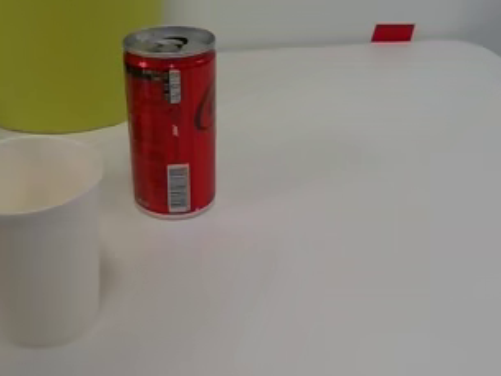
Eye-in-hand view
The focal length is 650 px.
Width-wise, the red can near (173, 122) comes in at 50 millimetres.
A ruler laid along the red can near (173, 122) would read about 111 millimetres.
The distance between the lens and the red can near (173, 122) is 357 millimetres.
